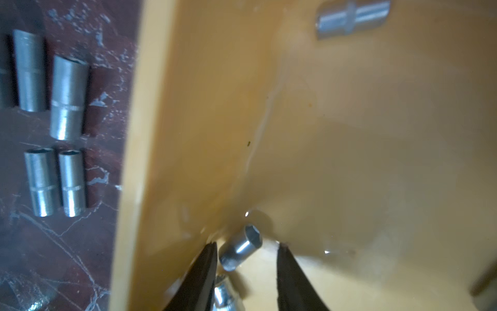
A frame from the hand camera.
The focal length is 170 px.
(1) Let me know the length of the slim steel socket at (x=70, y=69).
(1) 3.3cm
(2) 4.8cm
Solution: (2)
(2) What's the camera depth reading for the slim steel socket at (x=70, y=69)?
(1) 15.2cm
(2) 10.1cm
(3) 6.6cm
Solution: (2)
